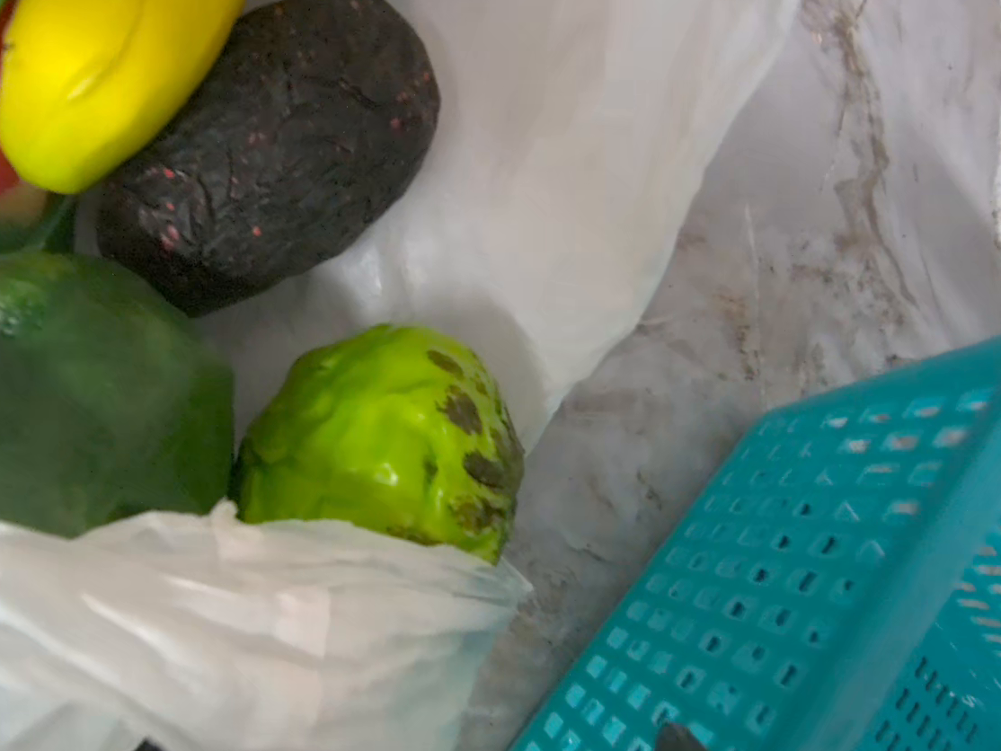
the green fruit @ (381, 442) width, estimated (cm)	4
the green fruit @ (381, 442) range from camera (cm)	12
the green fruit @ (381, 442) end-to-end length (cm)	6
